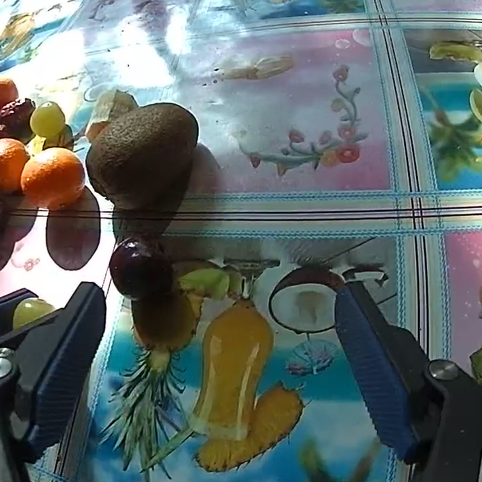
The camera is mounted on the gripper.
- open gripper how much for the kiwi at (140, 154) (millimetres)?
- 59 mm
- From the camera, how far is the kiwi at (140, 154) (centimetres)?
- 18.5 cm
